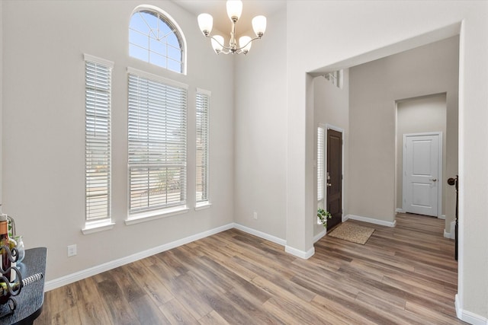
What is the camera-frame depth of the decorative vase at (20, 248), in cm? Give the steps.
Edge pixels: (18, 236), (21, 261)
True span across the line of sight ~ 17.3 cm
Apparent span = sqrt((21 - 18)**2 + (261 - 236)**2) = 25 px
Focal length ~ 210 px
Distance = focal length * true span / apparent span = 210 * 17.3 / 25 = 145.3 cm
